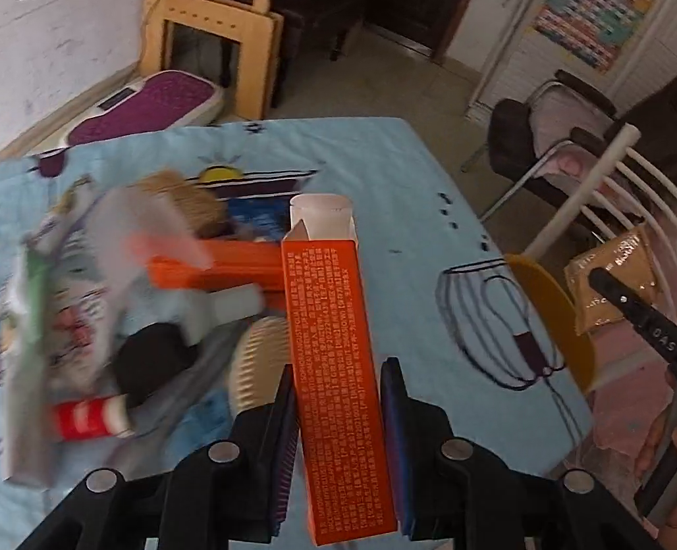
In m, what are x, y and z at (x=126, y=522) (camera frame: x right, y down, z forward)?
(-0.043, 0.050, 0.062)

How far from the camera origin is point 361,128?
41.7 cm

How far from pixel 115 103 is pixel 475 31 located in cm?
217.1

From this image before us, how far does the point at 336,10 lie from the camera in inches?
58.83

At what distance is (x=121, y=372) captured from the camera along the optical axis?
20.3 centimetres

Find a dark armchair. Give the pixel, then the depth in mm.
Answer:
[667,123], 952 mm

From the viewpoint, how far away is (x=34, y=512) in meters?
0.15

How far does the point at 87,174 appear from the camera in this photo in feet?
0.95

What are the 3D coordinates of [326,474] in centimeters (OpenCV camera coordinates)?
(-0.3, 5.4, 10.0)

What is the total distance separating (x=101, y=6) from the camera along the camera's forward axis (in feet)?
3.59

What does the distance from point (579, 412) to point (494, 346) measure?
0.10 m

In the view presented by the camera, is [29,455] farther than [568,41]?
No

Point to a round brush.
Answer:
(259, 360)

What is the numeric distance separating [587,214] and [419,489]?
2.349ft

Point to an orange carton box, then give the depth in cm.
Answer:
(334, 373), 11.0 cm

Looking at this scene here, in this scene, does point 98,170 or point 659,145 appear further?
point 659,145

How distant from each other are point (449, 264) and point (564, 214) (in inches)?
18.29

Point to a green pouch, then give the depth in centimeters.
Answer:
(28, 353), 15.9 centimeters

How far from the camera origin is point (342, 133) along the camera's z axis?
40.1 centimetres

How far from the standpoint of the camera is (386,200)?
14.29 inches

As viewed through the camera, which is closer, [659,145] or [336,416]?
[336,416]

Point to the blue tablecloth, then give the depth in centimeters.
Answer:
(404,195), 37.4 centimeters

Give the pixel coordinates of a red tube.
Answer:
(87,419)
